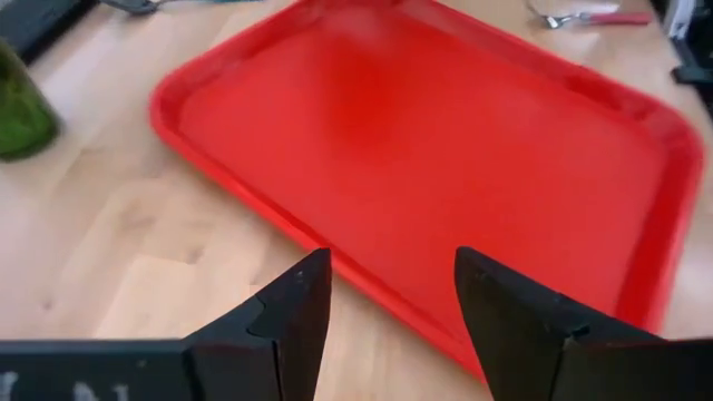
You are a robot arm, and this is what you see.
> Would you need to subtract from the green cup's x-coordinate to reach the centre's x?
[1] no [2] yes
1
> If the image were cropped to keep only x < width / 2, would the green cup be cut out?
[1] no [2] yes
1
